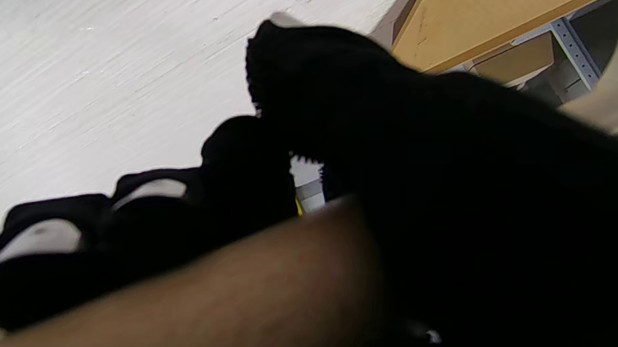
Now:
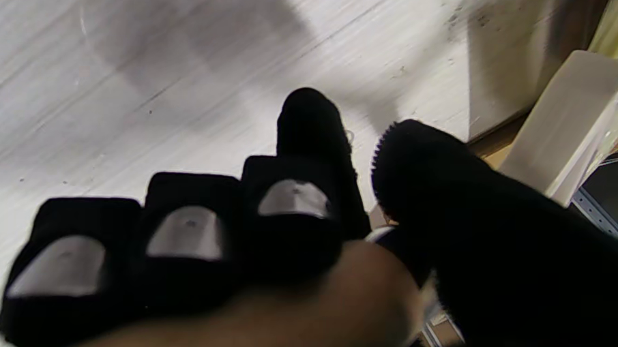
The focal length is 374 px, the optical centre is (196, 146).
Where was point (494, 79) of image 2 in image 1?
out of view
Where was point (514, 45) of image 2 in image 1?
out of view
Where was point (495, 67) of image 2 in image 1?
out of view
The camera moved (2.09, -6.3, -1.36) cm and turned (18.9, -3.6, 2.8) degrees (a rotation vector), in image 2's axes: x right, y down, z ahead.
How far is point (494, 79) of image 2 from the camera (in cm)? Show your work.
Match in image 1: out of view, so can't triangulate
Estimated depth ≈ 19.0 cm
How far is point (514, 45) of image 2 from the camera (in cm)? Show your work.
Match in image 1: out of view, so can't triangulate
Estimated depth ≈ 17.3 cm
